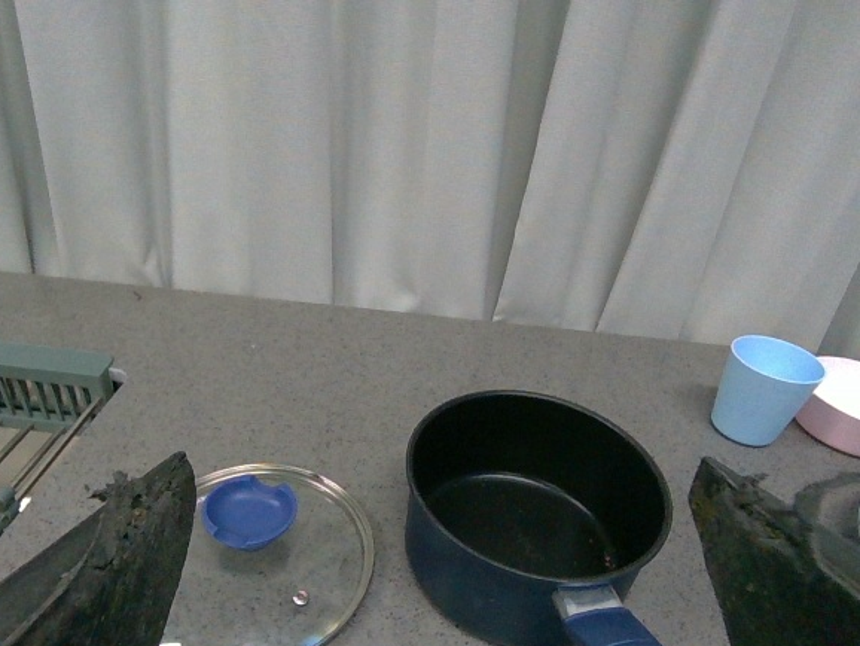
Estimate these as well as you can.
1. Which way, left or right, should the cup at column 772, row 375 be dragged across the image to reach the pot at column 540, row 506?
left
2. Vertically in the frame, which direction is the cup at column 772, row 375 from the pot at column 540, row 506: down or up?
up
